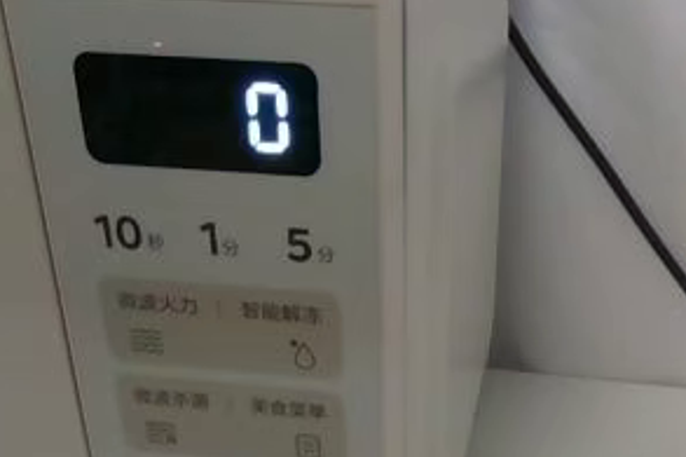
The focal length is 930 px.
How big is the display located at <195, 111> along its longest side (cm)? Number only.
5.2

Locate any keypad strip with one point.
<216, 343>

